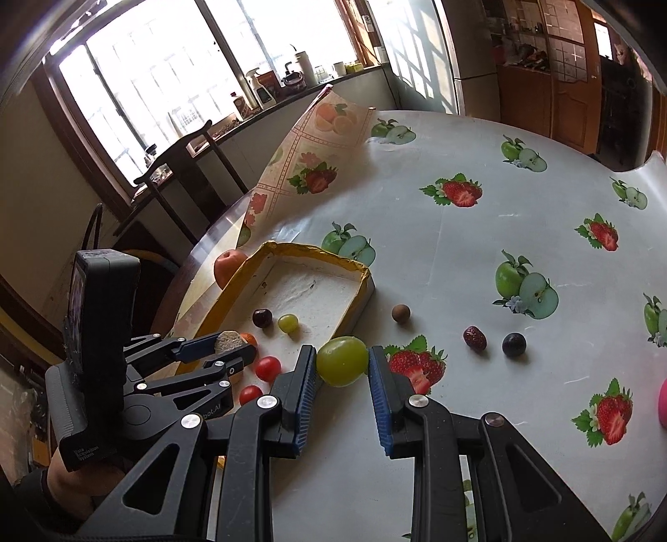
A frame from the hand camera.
**Question:** Asked to hand over the left-hand one of the two as seen in the picture, which would you give, the green grape at x=341, y=364 or the brown round fruit at x=473, y=337?
**Answer:** The green grape

**Question:** If the two objects were actually the same size, which would look bigger in the image, the green grape at x=341, y=364 or the brown round fruit at x=473, y=337?
**Answer:** The green grape

**Question:** If the left and right halves of the photo were swapped, would the brown round fruit at x=473, y=337 end up in the left half?
**Answer:** Yes

**Question:** Someone ordered these by distance from the lens, farthest first: the green grape at x=341, y=364, then the brown round fruit at x=473, y=337. Is that correct or wrong?
**Answer:** Wrong

